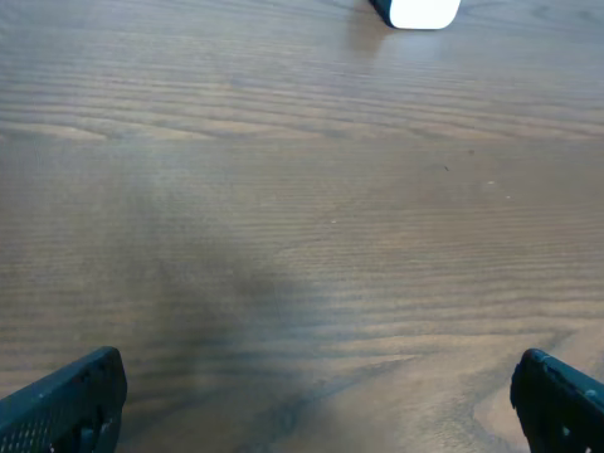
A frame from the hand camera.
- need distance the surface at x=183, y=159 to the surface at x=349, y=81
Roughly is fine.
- Estimated: 176 millimeters.
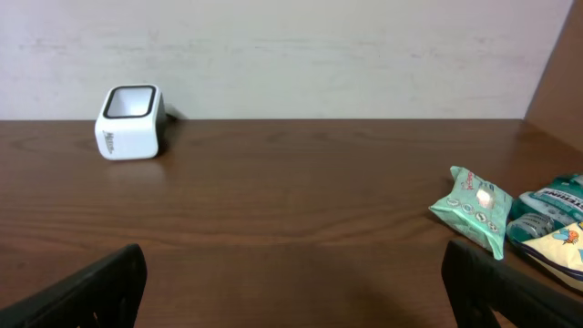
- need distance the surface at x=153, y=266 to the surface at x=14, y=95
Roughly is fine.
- Estimated: 519 millimeters.
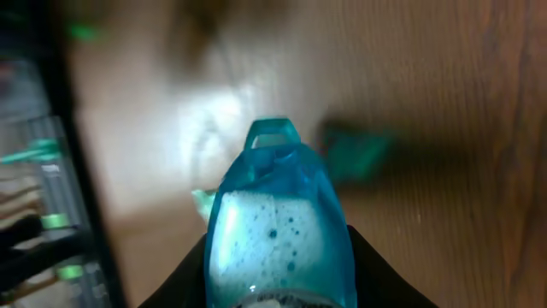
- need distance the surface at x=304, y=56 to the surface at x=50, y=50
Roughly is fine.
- Estimated: 278 millimeters.
